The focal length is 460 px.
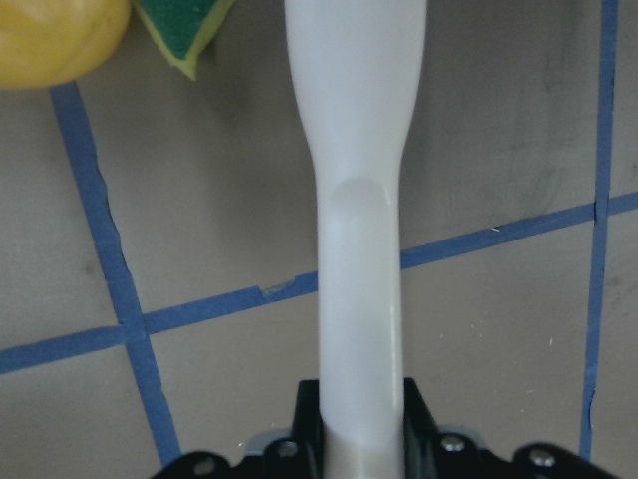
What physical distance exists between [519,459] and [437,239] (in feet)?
0.427

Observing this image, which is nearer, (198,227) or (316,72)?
(316,72)

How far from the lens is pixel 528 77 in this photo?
0.707ft

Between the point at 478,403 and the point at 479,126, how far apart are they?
0.505 ft

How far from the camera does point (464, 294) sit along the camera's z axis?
239mm

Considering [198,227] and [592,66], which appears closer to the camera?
[198,227]

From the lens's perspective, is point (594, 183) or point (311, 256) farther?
point (594, 183)

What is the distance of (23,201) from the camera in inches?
6.63

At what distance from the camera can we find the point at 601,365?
0.285 m

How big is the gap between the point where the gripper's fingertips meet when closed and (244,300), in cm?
7.1

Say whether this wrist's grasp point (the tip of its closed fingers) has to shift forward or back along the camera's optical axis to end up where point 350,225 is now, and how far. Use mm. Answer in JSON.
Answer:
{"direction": "back", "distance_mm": 28}

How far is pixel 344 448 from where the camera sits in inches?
5.07

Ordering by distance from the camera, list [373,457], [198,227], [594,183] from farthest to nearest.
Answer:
[594,183], [198,227], [373,457]

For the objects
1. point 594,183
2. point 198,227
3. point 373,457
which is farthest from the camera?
point 594,183

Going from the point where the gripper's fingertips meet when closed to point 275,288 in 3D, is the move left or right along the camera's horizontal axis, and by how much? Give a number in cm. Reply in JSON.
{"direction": "left", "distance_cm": 3.2}

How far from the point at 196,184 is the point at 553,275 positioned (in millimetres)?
195

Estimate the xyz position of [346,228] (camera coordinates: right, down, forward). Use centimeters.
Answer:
(0.7, -0.4, 13.2)

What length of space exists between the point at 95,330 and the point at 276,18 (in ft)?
0.471

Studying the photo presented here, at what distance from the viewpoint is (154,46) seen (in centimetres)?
16.7

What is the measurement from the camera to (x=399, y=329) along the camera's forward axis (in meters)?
0.134

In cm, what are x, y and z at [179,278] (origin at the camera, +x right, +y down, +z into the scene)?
(-5.9, 1.6, 19.3)

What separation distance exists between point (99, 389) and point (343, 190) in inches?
5.57

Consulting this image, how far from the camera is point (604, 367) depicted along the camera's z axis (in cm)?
28.7

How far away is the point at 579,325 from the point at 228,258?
208 mm

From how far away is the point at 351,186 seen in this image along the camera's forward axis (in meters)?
0.133

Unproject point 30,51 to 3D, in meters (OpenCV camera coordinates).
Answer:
(-0.078, -0.051, 0.125)

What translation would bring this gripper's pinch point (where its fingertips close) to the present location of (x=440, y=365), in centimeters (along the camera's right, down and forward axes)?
(5.2, 0.9, 8.7)
